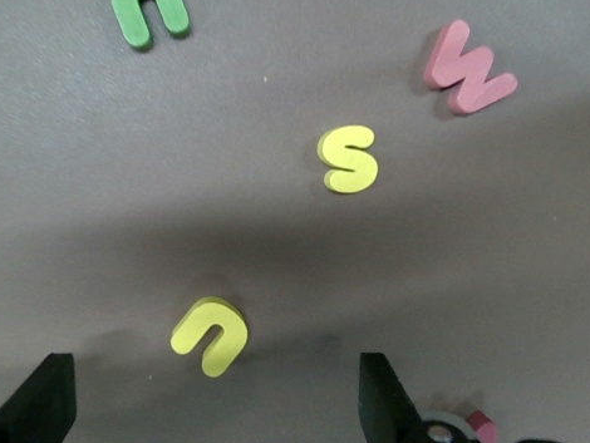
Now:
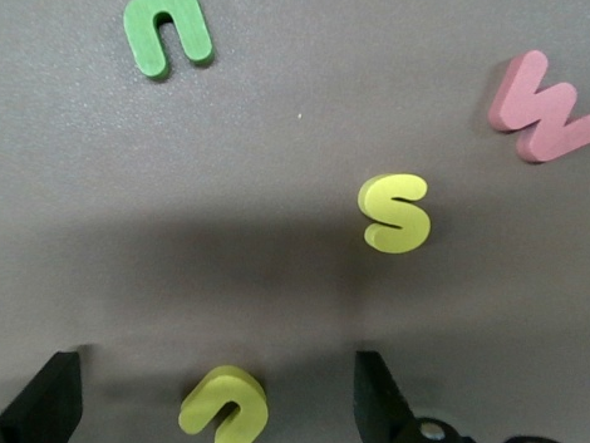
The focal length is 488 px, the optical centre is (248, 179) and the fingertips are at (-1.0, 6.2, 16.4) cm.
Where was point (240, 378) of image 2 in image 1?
[222, 305]
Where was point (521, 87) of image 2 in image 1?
[449, 51]
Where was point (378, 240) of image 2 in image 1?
[335, 182]
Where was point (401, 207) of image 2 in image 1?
[353, 154]
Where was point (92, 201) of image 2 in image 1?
[87, 158]
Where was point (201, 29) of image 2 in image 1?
[179, 5]
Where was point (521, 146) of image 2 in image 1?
[451, 100]
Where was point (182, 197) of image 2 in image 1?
[167, 152]
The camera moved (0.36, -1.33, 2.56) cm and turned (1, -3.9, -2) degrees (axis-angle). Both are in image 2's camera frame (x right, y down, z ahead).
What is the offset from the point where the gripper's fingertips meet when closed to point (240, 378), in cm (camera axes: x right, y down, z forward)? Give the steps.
Match in image 1: (222, 305)
Lens distortion: small
With the camera's turn undone = (222, 305) rotated by (-1, 3.9, 2) degrees = (251, 314)
Disparity in y = 314 - 378 = -64 px
Pixels from centre = 314 - 179 = 135 px
Depth = (focal length * move down - pixels from centre * move ahead) / disparity = (488 * (-1.33) - 135 * 2.56) / (-64) = (-649.04 - 345.6) / (-64) = -994.64 / (-64) = 15.5 cm
Right of the camera = (x - centre x) * depth / focal length = (240 - 248) * 15.5 / 488 = -0.3 cm
Down from the camera = (y - centre y) * depth / focal length = (378 - 179) * 15.5 / 488 = 6.3 cm
Offset = (right, down, depth) - fingertips = (-0.3, 6.3, 15.5) - (-1.0, 6.2, 16.4) = (0.7, 0.1, -0.9) cm
Between the fingers? yes
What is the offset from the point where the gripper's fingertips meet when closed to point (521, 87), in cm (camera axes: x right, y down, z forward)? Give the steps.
Match in image 1: (449, 51)
Lens distortion: small
With the camera's turn undone = (449, 51) rotated by (-1, 3.9, 2) degrees = (492, 64)
Disparity in x = 492 - 521 = -29 px
Pixels from centre = 492 - 248 = 244 px
Depth = (focal length * move right - pixels from centre * move ahead) / disparity = (488 * 0.36 - 244 * 2.56) / (-29) = (175.68 - 624.64) / (-29) = -448.96 / (-29) = 15.5 cm
Right of the camera ~ 8.8 cm
Down from the camera ~ -3.0 cm
Offset = (right, down, depth) - fingertips = (8.8, -3.0, 15.5) - (-1.0, 6.2, 16.4) = (9.8, -9.2, -0.9) cm
Between the fingers? no
